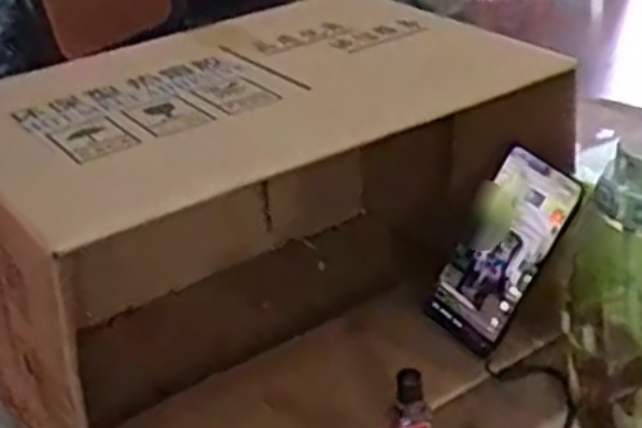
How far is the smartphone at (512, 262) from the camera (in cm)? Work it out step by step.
Edge pixels: (550, 164), (451, 334)
Actual size parallel to the image plane ~ 15.2 cm
Size in the image = sqrt((550 - 451)**2 + (334 - 164)**2) = 197 px
Focal length ~ 930 px
Depth = focal length * actual size / size in the image = 930 * 15.2 / 197 = 71.8 cm
